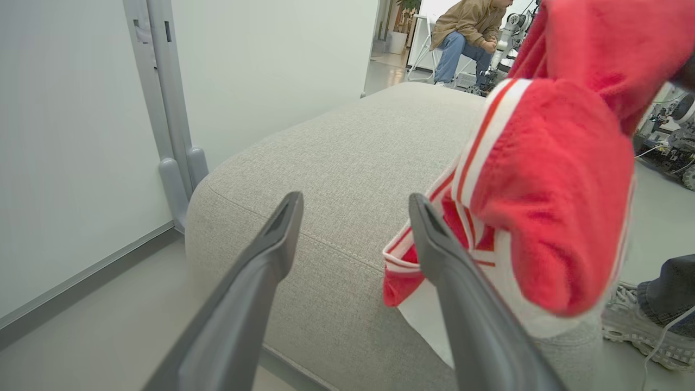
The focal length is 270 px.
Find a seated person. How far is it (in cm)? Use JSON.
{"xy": [467, 26], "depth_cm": 219.2}
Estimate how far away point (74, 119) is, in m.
0.389
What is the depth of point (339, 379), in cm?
31.9
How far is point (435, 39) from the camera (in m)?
2.283
